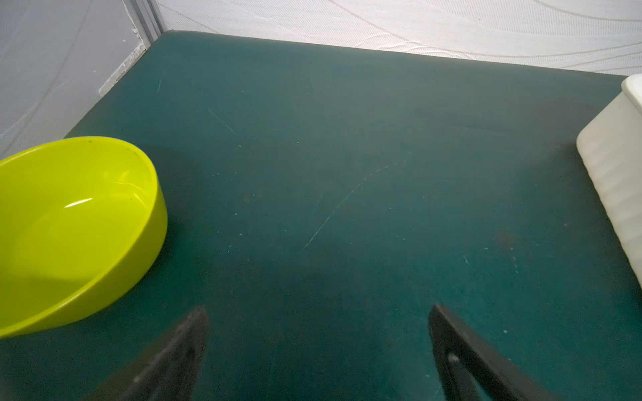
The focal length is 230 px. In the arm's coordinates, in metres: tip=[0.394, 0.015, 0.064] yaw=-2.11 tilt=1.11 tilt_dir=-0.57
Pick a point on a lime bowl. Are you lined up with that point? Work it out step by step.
Lime bowl: pixel (83, 212)
Where the gripper would land if it went straight down: (313, 337)
Offset right in the image ≈ -0.180 m
Offset up in the image ≈ 0.077 m
Image right, in the arm's axes = (cos(yaw), sin(yaw)) = (cos(-2.11), sin(-2.11)) = (-0.513, -0.858)
Image up, in the arm's axes = (-sin(yaw), cos(yaw)) = (0.858, -0.513)
Move = offset right × image right + offset up × image up = -0.180 × (-0.513, -0.858) + 0.077 × (0.858, -0.513) = (0.158, 0.115) m
Target = tip + move = (0.394, 0.015) + (0.158, 0.115) = (0.552, 0.130) m
Length of the move = √(0.158² + 0.115²) = 0.195 m
Lined up (within 0.02 m)? 0.195 ≥ 0.02, so no
